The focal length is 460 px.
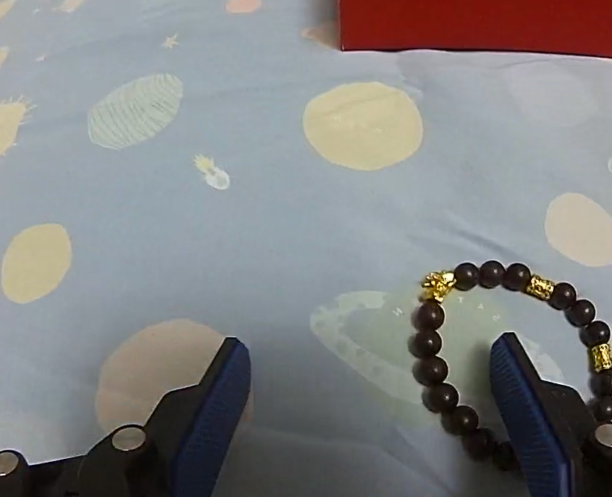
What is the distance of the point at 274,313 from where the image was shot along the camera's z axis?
134 mm

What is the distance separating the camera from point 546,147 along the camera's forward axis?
6.13 inches

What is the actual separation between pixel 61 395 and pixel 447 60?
19.9 centimetres

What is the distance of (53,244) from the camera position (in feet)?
0.51

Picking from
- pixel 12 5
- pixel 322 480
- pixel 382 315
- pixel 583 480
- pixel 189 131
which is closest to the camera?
pixel 583 480

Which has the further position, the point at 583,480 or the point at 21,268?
the point at 21,268

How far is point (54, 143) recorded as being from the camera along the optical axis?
186mm

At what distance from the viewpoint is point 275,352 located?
0.419 feet

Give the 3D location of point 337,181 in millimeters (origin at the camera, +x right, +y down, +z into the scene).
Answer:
(11, -23, 157)

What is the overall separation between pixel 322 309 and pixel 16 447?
111 mm

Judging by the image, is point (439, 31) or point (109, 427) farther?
point (439, 31)

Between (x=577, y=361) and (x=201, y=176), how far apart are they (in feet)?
0.46

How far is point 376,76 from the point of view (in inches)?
7.19

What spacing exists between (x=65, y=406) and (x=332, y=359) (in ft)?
0.28

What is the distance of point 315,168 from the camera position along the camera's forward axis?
0.16 m

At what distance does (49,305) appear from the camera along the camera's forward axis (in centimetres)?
14.4

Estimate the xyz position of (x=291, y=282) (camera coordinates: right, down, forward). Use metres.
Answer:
(-0.004, 0.010, 0.139)
